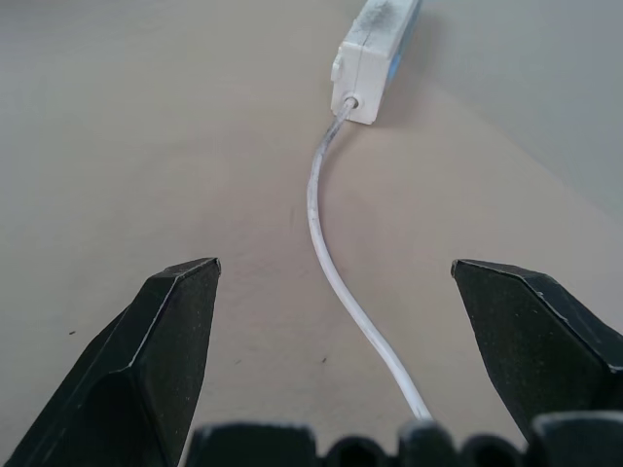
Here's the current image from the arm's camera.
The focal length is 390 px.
i need the depth for point [340, 117]
Roughly is fine. Tell me briefly. It's about 10 inches away.
Where along the depth axis is point [286, 273], counting from the camera? Roughly is fine. Tell me briefly. Estimated at 8 inches.
Work out how much farther point [355, 92] lies from the camera than point [349, 343] does. Roughly is fine. Tell me briefly. It's 3 inches farther away.
